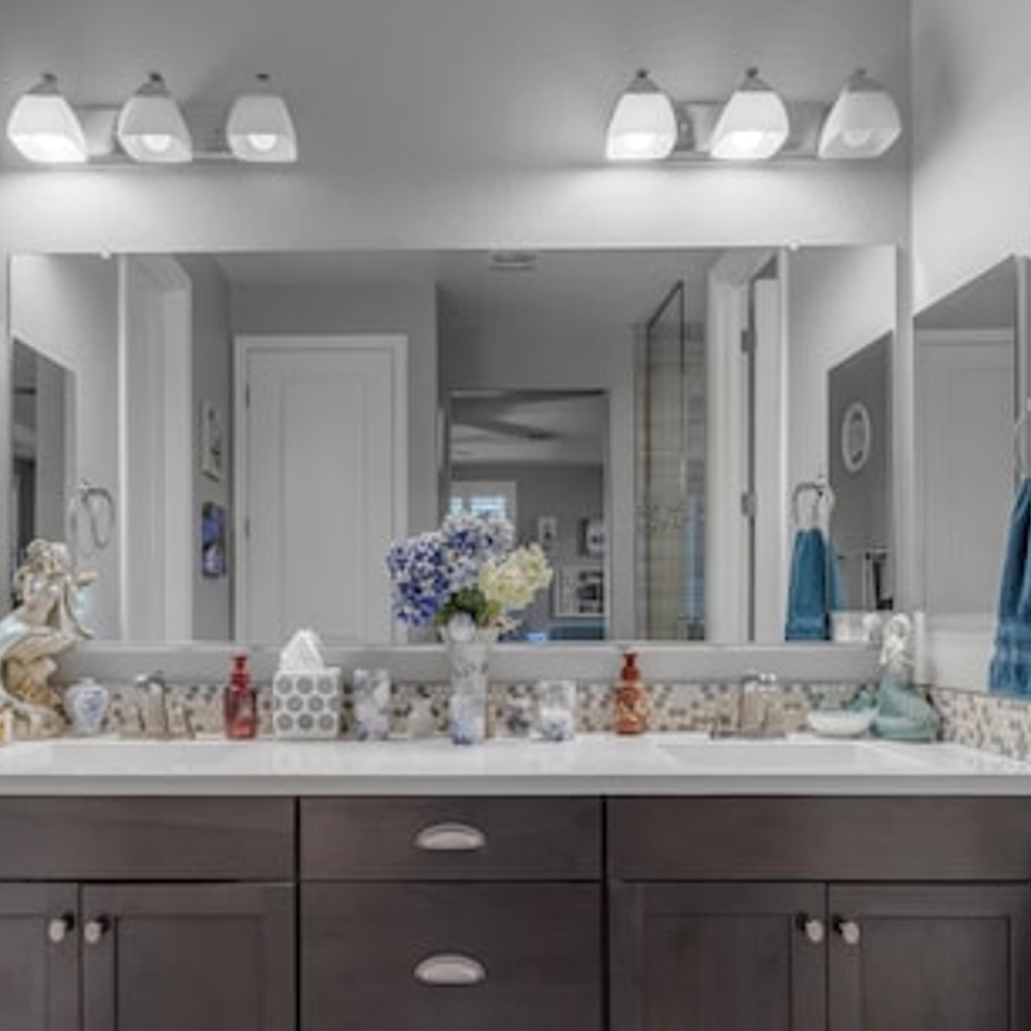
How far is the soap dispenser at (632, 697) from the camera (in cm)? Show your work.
Endpoints: (630, 648), (630, 736)
Physical size ≈ 19.2 cm
Size in the image = 736 - 648 = 88 px
Focal length ≈ 1130 px
Distance = focal length · physical size / size in the image = 1130 · 19.2 / 88 = 246.5 cm
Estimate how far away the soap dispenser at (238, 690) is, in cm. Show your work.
Endpoints: (241, 652), (241, 740)
Physical size ≈ 19.2 cm
Size in the image = 740 - 652 = 88 px
Distance = focal length · physical size / size in the image = 1130 · 19.2 / 88 = 246.5 cm
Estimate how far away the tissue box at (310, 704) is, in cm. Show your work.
Endpoints: (268, 703), (343, 703)
Physical size ≈ 16.2 cm
Size in the image = 343 - 268 = 75 px
Distance = focal length · physical size / size in the image = 1130 · 16.2 / 75 = 244.1 cm
